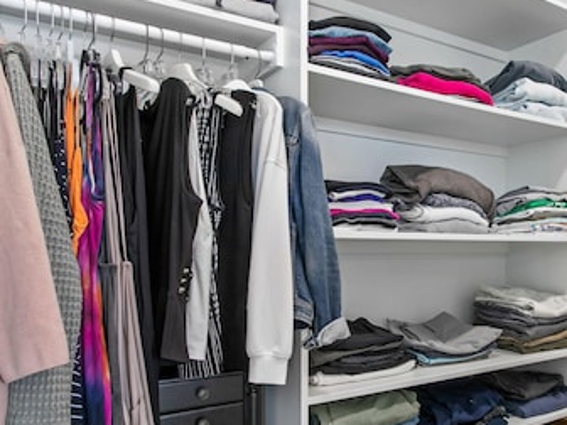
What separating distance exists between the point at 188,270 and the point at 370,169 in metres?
0.90

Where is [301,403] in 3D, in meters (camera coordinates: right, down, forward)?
(0.04, 0.46, 1.20)

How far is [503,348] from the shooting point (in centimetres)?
170

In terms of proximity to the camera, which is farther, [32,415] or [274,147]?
[274,147]

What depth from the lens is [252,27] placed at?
1.34 meters

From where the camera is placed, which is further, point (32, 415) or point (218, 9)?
point (218, 9)

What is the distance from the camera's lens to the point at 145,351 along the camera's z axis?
107 centimetres

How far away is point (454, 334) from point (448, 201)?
0.45 m

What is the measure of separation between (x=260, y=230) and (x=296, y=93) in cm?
37

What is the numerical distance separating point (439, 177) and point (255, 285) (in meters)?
0.79

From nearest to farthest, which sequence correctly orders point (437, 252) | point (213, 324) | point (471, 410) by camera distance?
point (213, 324) < point (471, 410) < point (437, 252)

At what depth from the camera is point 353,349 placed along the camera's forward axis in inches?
53.8

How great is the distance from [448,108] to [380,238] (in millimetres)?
502

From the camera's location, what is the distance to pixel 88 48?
4.17ft

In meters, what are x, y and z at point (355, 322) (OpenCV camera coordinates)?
(0.22, 0.34, 1.52)

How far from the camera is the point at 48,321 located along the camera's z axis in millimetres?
892

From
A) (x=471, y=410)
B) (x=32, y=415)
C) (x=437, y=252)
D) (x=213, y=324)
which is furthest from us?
(x=437, y=252)

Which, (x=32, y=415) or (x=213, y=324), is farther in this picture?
(x=213, y=324)

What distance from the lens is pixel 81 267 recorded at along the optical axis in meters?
1.02

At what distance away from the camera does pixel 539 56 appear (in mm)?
1948

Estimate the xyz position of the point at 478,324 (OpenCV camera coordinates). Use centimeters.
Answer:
(74, 42, 181)

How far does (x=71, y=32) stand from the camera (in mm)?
1313

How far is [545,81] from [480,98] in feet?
1.13
